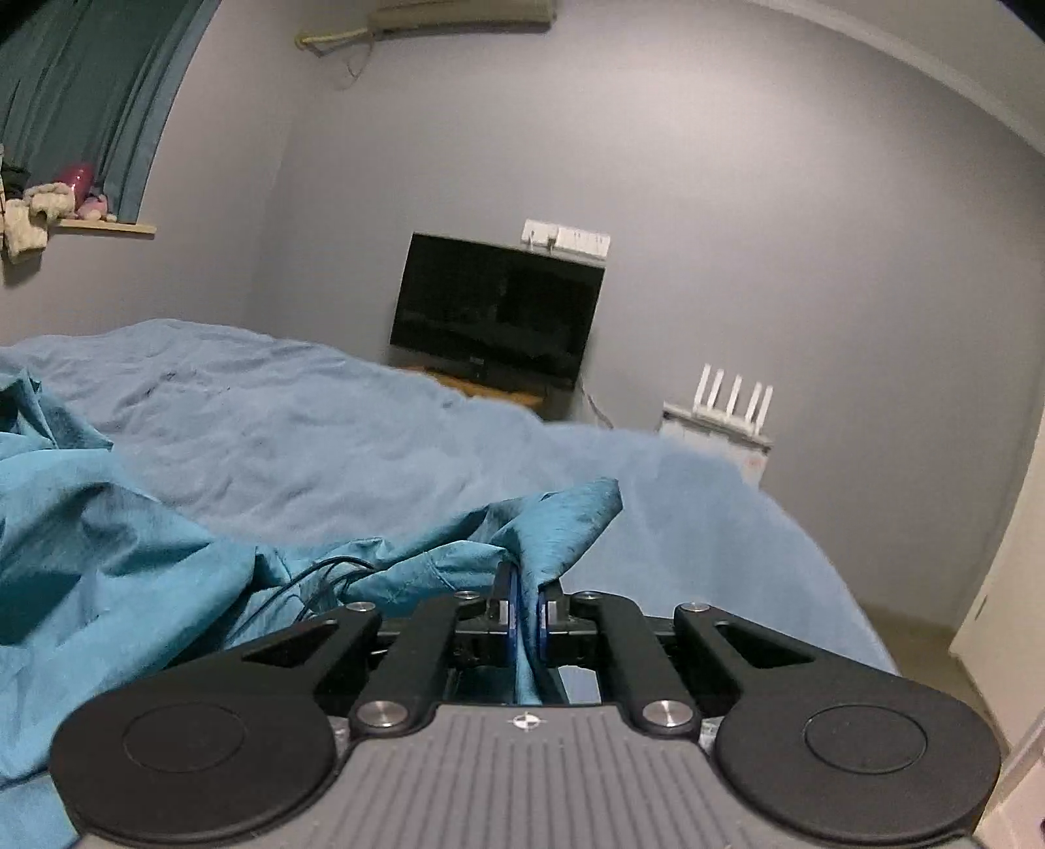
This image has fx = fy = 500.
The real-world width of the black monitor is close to 0.5 metres.
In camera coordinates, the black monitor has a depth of 1.8 metres.
